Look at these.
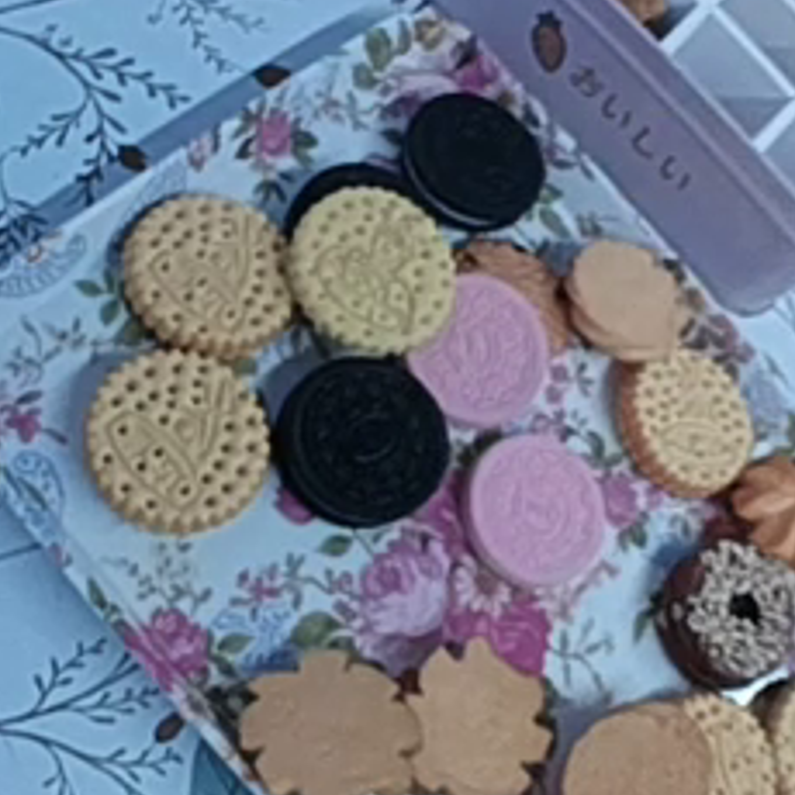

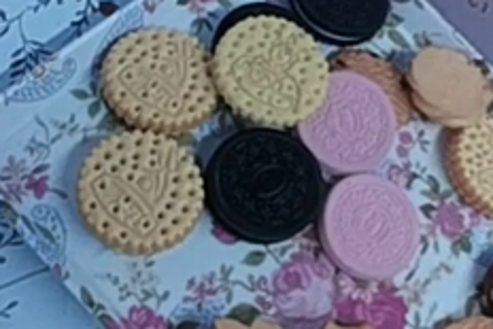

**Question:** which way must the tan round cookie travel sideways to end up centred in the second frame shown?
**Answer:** right

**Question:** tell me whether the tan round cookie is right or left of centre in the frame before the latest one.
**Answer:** left

